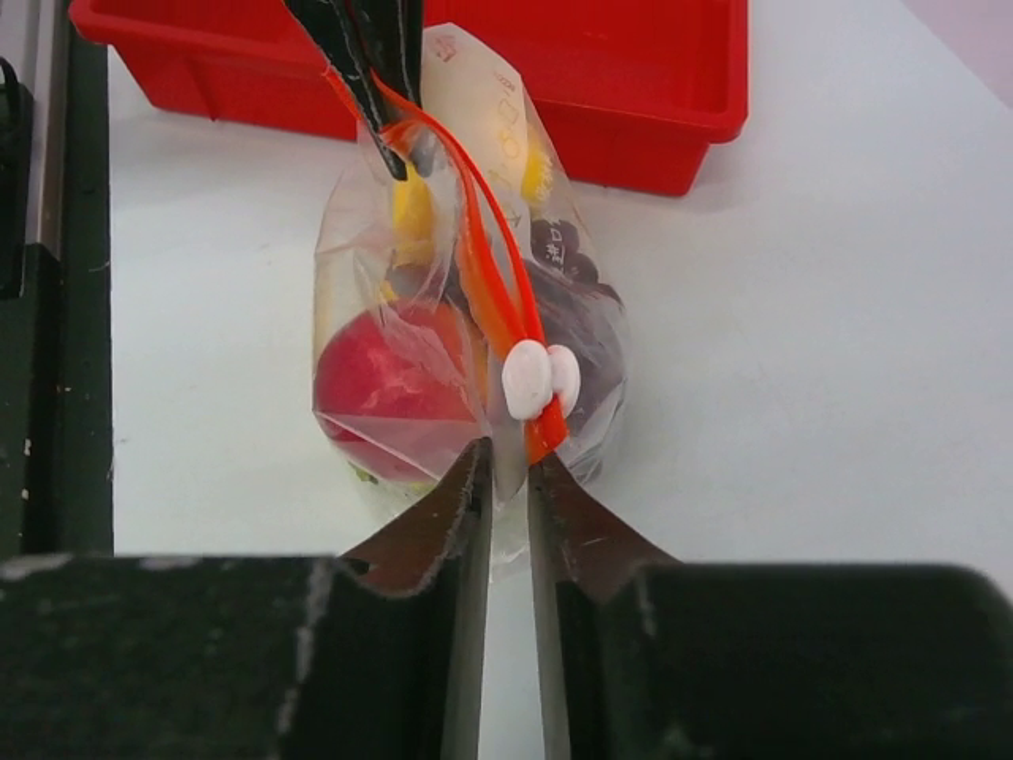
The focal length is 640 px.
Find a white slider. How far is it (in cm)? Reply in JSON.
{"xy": [535, 372], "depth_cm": 15.6}
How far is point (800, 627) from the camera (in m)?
0.035
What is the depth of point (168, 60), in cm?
41.9
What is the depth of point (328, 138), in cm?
46.0
